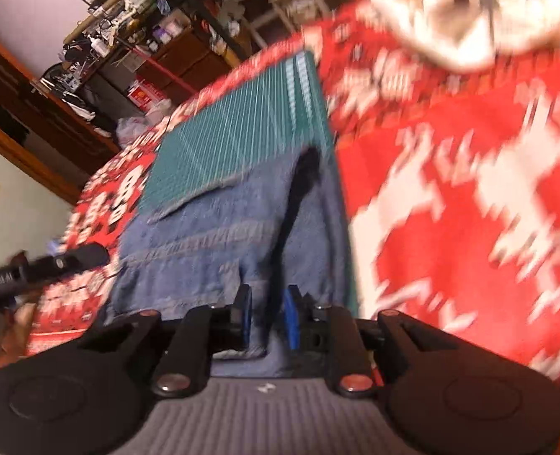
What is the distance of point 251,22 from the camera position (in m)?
1.586

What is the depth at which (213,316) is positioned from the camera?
88 mm

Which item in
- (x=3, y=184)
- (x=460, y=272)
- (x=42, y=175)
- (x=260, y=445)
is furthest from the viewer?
(x=42, y=175)

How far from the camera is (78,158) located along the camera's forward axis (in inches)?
97.01

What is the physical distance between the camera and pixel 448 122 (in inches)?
7.86

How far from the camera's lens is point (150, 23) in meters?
1.431

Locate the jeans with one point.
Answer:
(215, 234)

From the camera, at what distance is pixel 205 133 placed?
16.57 inches

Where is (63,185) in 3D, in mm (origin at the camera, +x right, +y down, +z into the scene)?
(-1352, -252, 1601)

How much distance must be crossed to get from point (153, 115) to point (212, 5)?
0.816 m

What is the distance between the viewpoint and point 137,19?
1.337 m

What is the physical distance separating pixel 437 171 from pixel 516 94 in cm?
10.2

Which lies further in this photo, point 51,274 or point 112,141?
point 112,141

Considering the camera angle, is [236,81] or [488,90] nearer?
[488,90]

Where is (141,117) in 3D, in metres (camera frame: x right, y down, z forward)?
(-1.057, -0.838, 2.120)

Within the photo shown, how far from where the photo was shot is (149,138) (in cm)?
57.6

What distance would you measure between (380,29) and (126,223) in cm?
44.3

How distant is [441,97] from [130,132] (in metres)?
2.220
